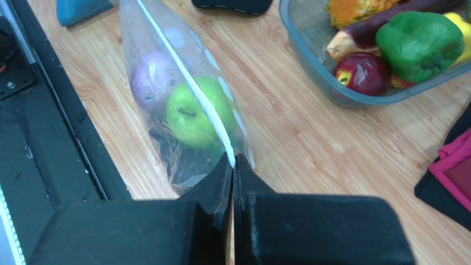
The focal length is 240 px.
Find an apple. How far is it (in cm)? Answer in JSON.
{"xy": [362, 71], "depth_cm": 31.7}
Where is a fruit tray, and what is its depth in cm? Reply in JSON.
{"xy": [303, 14], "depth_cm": 45.9}
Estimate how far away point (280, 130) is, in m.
0.375
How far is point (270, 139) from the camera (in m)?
0.370
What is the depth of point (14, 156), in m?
0.374
